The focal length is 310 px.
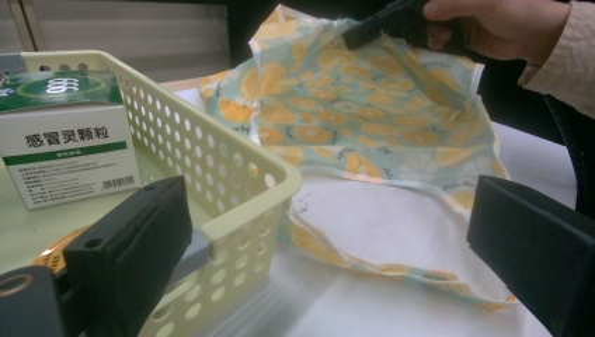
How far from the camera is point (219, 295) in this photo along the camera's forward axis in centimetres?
16.8

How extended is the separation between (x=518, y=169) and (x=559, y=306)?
39.5 cm

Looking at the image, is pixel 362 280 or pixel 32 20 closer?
pixel 362 280

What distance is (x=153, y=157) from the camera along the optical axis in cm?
28.7

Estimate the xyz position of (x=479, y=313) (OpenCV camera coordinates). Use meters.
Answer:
(0.122, 0.097, 0.203)

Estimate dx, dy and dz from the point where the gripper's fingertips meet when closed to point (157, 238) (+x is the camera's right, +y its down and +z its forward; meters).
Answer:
(-0.042, 0.009, -0.042)

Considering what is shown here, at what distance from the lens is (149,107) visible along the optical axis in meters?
0.262

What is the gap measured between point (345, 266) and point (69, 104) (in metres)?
0.222

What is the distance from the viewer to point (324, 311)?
0.625ft

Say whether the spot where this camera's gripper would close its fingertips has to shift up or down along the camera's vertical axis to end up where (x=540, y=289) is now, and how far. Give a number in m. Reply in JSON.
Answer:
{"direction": "down", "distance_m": 0.020}

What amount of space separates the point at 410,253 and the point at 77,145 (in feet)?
0.858

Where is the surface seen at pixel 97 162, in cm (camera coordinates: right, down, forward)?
(-15.1, -0.5, 22.9)

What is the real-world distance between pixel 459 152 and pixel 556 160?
193 millimetres

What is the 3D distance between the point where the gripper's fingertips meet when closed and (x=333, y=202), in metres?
0.173

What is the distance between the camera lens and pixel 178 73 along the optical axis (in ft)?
5.354

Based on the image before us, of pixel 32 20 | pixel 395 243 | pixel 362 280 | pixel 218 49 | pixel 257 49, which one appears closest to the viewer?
pixel 362 280

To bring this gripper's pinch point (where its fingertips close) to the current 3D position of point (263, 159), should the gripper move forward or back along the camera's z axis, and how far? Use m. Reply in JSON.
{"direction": "forward", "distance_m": 0.065}

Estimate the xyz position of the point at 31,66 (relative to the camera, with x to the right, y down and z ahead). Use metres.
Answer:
(-0.241, -0.092, 0.274)

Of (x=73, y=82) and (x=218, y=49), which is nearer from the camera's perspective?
(x=73, y=82)

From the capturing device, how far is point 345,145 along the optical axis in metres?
0.355

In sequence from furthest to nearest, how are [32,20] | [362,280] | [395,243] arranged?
[32,20], [395,243], [362,280]

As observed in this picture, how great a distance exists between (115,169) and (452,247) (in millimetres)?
280

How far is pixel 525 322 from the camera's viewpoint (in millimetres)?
202

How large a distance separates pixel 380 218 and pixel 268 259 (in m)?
0.123

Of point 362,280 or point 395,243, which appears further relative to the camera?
point 395,243

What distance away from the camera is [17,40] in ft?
3.673

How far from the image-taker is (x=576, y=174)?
0.381m
